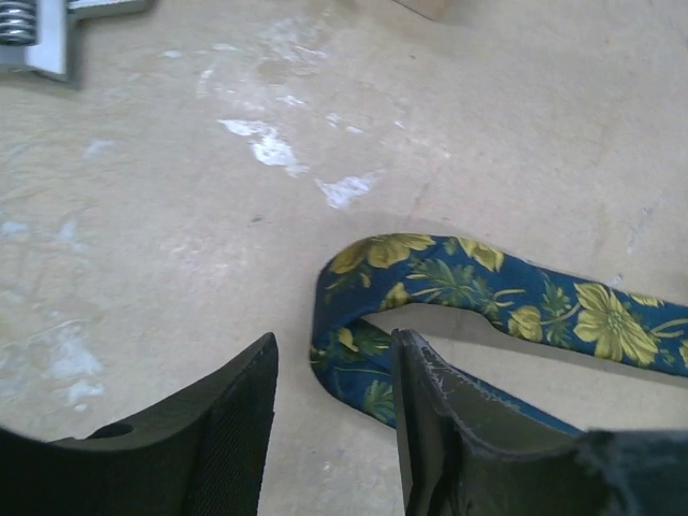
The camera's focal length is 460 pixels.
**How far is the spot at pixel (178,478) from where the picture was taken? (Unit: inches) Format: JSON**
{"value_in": 2.6}

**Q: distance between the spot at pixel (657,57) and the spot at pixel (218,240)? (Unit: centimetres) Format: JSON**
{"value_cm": 23.1}

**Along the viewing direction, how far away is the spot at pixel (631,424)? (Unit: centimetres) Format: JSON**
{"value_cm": 21.1}

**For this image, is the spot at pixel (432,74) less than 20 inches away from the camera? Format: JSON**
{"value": true}

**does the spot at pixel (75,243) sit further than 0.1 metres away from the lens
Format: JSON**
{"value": true}

